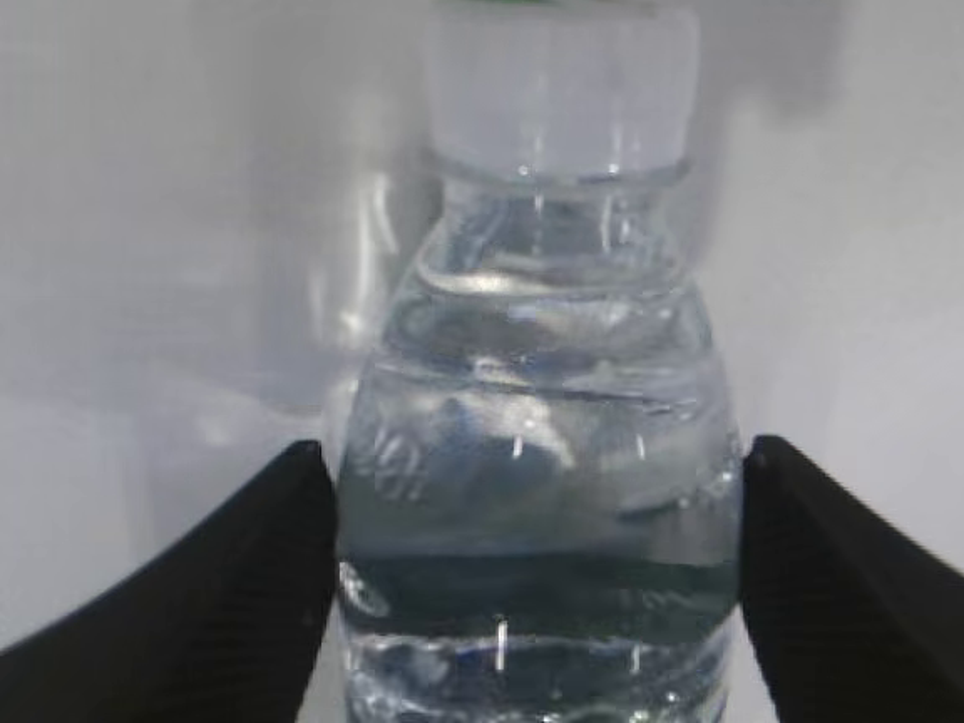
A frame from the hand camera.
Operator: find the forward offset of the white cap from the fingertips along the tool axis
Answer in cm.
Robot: 2.5 cm
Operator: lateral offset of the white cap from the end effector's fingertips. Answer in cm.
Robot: right by 0.6 cm
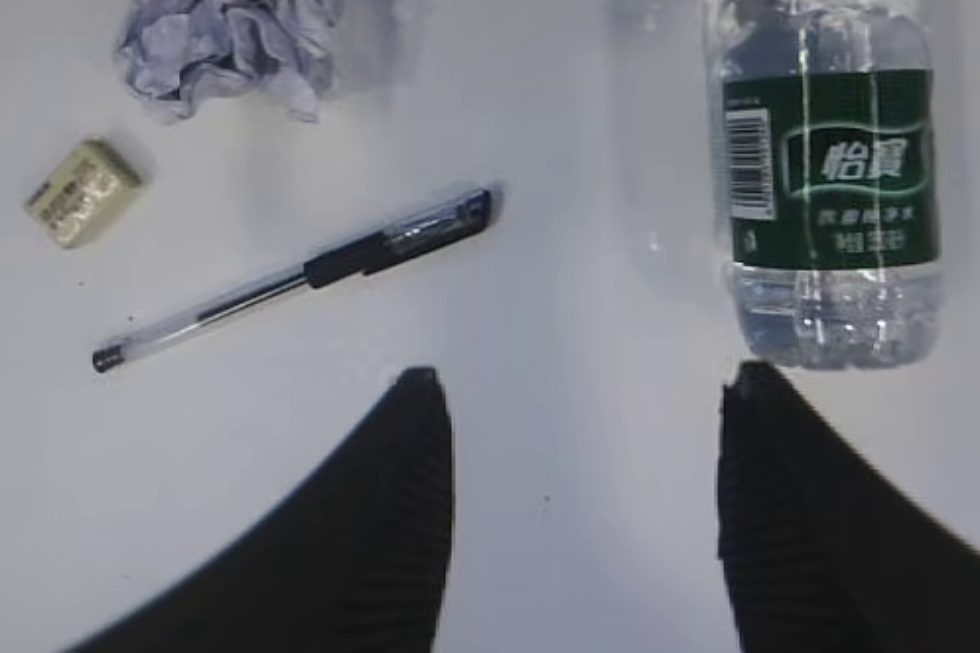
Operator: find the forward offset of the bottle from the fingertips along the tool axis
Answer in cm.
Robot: 15.8 cm
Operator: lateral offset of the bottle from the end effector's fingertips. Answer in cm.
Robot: right by 6.7 cm
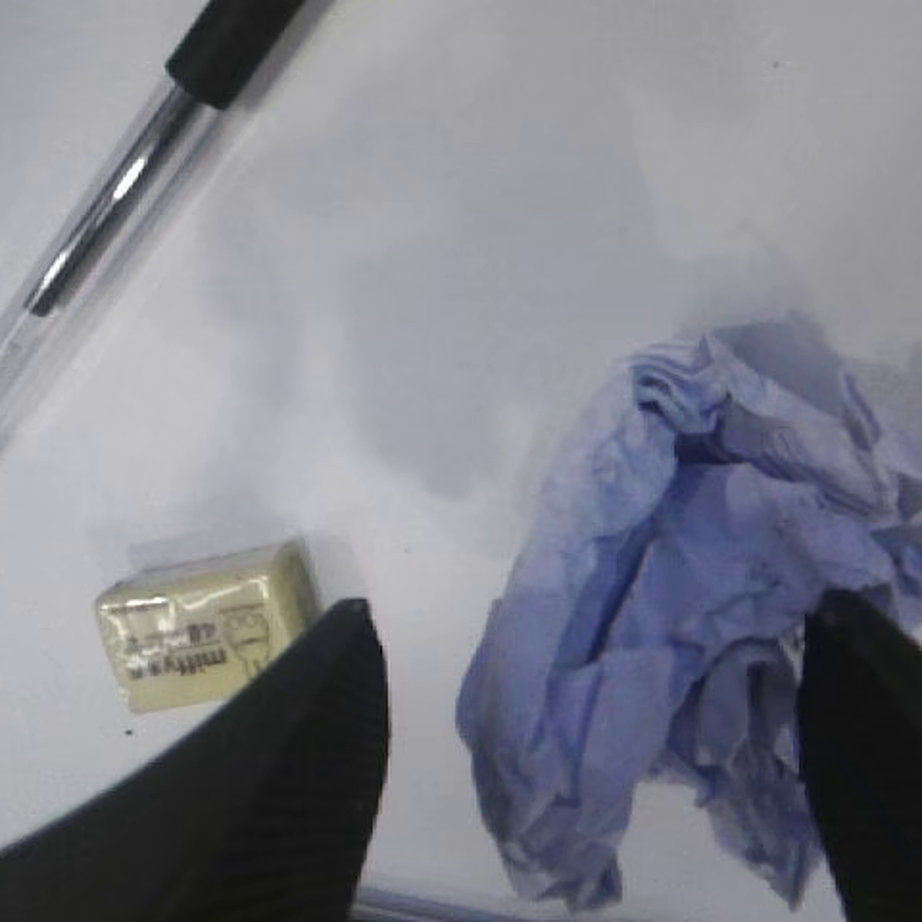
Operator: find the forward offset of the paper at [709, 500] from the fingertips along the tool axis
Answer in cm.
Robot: 0.7 cm
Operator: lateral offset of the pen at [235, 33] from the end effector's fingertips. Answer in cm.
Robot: left by 5.0 cm
